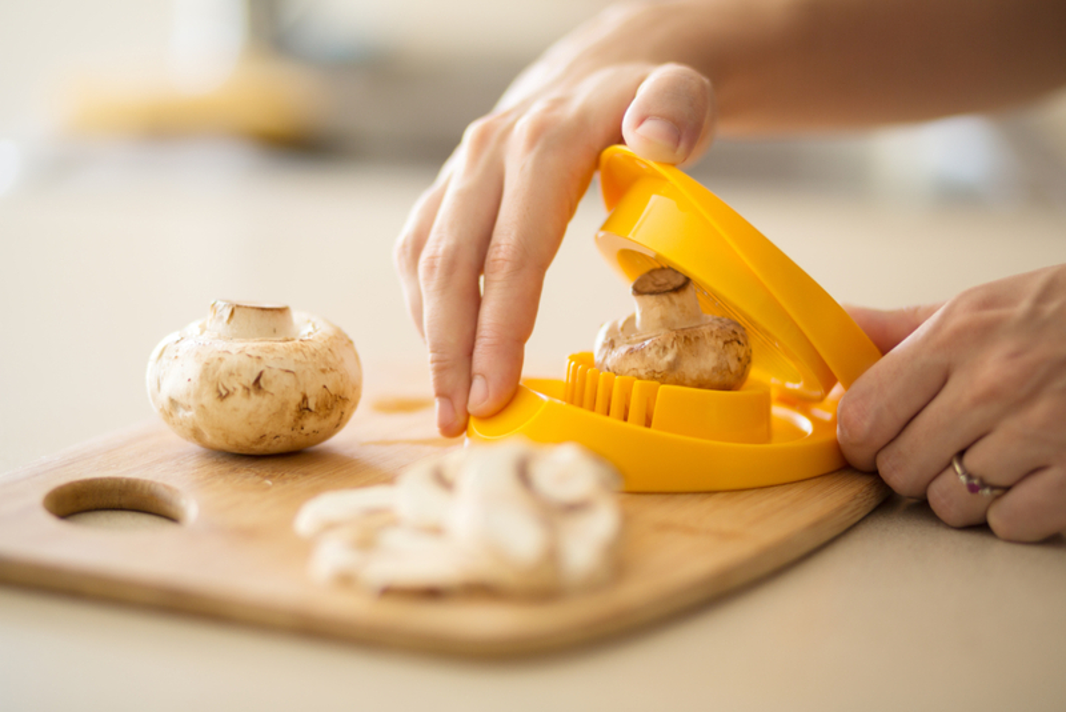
how big is the mushroom in slicer at column 674, row 338 lengthwise
around 0.047m
open gripper how much for the yellow egg slicer at column 682, row 415?
around 0.100m
Is the mushroom cap at column 256, row 386 more than 0.043m in width? Write 1 for yes and 0 for no.
1
